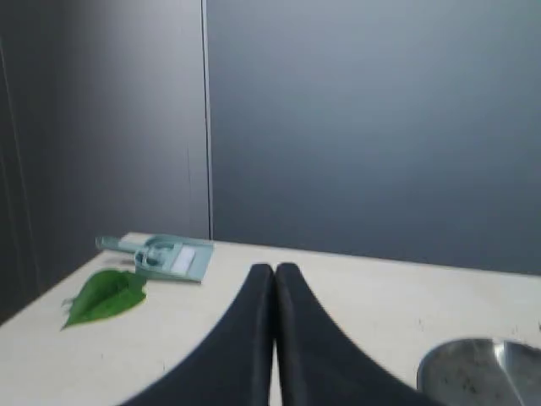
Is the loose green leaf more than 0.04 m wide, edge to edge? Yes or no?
yes
